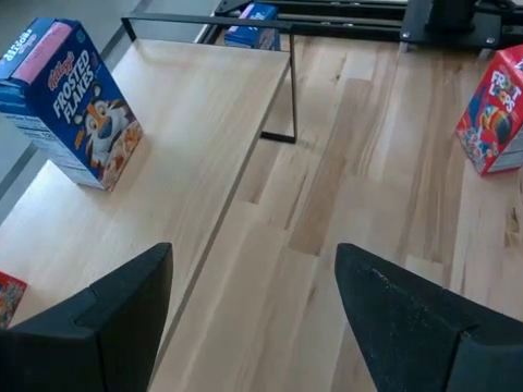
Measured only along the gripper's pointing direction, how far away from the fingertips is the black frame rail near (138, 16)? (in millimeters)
356 mm
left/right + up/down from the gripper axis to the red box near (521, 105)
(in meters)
0.267 m right, 0.026 m up
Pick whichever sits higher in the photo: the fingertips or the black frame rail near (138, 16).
the black frame rail near (138, 16)
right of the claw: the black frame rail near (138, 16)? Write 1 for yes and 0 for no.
0
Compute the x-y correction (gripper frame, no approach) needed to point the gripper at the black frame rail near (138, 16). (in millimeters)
113 mm left, 115 mm up
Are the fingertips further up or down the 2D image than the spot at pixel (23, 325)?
up
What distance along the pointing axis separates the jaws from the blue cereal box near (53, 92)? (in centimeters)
15.0 cm
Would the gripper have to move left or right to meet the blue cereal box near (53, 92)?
left
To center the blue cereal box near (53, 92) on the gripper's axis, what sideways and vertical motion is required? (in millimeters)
127 mm left, 42 mm up
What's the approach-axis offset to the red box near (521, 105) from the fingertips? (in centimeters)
24.5 cm
